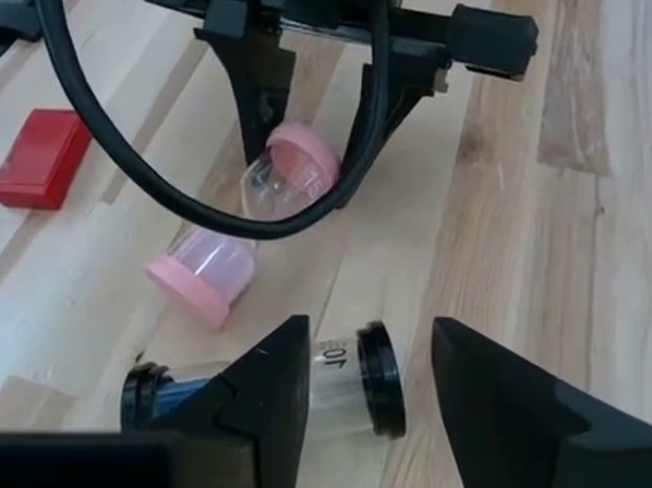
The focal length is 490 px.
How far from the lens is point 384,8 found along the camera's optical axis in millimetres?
199

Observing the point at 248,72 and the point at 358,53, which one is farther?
the point at 358,53

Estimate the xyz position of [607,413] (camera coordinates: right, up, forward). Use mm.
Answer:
(37, -22, 63)

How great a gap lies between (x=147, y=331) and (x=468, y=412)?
7.32 inches

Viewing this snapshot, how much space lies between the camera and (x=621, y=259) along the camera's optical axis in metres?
0.239

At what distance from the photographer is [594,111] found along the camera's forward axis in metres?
0.288

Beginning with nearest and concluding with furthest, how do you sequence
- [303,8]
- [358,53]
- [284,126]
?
[303,8]
[284,126]
[358,53]

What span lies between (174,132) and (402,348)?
0.187 m

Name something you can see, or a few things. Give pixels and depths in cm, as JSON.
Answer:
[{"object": "black-capped sand timer", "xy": [340, 377], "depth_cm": 18.7}]

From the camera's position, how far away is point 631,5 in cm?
33.4

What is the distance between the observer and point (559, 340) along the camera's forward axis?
220 mm

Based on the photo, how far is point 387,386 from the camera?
6.81 inches

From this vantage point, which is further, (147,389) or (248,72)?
(248,72)

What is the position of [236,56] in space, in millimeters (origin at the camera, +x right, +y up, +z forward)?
(-41, 86, 223)

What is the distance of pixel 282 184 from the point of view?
0.244 meters

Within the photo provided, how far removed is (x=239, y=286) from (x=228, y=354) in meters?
0.032

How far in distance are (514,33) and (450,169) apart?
0.100 metres

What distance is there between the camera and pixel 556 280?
23.5cm
